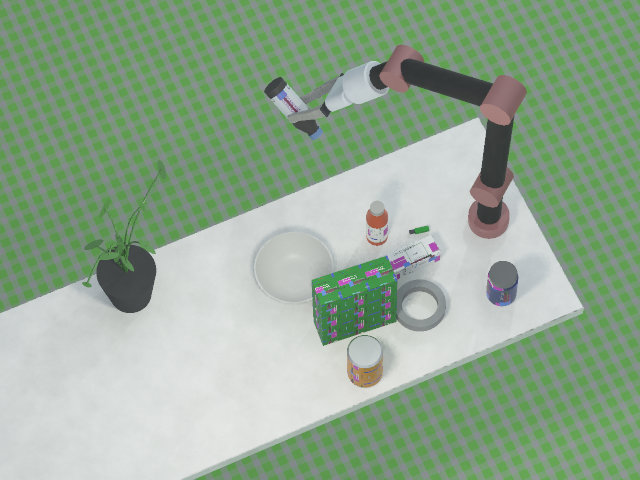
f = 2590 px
Give me the range from the camera to the can at (365,361).
approximately 5.27 m
Tell me the distance between the camera and the bottle at (291,106).
approximately 5.51 m
Work out how far point (257,314) is from point (280,270).
approximately 0.11 m
Depth to the box at (354,300), please.
approximately 5.26 m
Say the depth of point (36,31).
approximately 6.65 m
Based on this photo, what's the distance between point (329,133) and the bottle at (291,106)?
approximately 1.00 m
Give me the depth of the bowl at (291,266).
approximately 5.48 m
